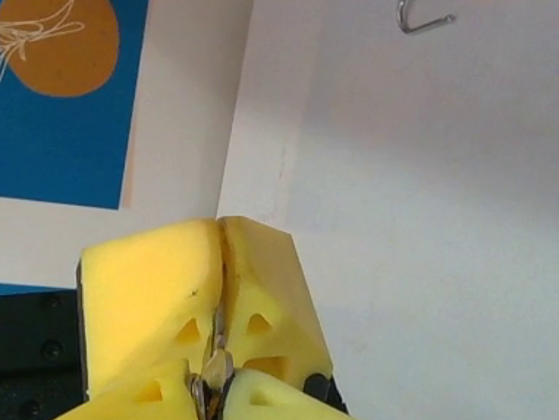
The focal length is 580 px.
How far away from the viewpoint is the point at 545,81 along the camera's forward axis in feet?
0.951

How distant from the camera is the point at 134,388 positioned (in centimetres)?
8.1

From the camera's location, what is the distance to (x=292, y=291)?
0.120 m

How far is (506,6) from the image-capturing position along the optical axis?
1.045ft

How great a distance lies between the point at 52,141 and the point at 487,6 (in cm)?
58.1

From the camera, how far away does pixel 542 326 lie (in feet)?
0.912

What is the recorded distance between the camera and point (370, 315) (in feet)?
1.343

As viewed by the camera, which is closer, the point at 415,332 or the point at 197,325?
the point at 197,325

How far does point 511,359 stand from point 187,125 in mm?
581

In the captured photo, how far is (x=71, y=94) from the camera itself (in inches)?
28.70

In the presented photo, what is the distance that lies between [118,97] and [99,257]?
674 mm

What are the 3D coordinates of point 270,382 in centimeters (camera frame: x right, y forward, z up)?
(-0.1, 8.6, -2.5)

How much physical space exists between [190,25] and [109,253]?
0.693 m

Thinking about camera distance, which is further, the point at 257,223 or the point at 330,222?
the point at 330,222

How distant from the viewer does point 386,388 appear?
0.382 metres

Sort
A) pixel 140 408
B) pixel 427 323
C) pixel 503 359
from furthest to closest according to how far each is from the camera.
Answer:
pixel 427 323, pixel 503 359, pixel 140 408

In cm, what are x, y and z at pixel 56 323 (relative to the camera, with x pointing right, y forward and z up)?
(-6.5, 16.4, -3.4)

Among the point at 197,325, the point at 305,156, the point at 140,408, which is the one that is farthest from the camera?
the point at 305,156

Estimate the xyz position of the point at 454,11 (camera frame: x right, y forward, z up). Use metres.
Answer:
(0.104, 0.358, 0.120)

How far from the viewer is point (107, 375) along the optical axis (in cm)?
10.5

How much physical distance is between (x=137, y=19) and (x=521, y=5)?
54.5 centimetres

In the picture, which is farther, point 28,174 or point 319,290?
point 28,174

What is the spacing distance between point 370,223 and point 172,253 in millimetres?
324
